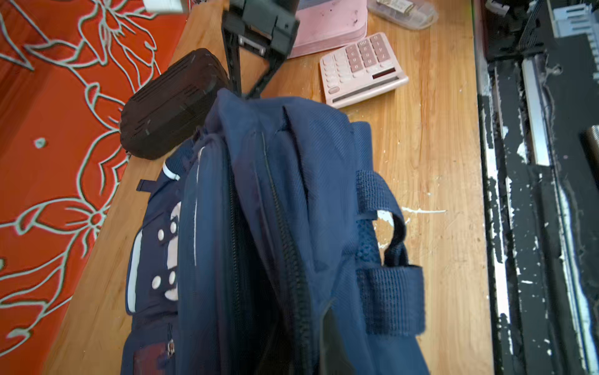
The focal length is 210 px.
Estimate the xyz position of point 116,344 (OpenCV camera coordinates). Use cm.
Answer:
(-33.0, 26.8, 36.8)

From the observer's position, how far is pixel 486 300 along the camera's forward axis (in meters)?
0.226

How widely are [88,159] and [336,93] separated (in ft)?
1.869

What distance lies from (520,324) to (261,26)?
371mm

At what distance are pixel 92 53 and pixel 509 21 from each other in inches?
31.50

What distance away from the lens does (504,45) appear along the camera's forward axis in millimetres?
298

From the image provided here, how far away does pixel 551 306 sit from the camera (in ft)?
0.689

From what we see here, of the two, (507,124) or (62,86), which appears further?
(62,86)

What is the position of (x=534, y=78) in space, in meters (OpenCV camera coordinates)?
(0.304, -0.126, 0.276)

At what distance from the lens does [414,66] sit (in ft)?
1.113

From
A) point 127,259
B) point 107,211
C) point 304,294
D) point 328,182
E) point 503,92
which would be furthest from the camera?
point 107,211

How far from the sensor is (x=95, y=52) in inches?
18.89

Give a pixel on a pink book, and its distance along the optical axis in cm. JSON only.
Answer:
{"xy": [327, 23], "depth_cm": 39.2}

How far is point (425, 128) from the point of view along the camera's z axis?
0.997ft

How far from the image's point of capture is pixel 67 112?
17.49 inches

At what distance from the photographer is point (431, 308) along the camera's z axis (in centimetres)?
23.9

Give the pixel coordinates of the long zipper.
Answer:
[284,240]

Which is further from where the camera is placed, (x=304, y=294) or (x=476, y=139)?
(x=476, y=139)

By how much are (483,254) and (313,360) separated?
0.888 ft
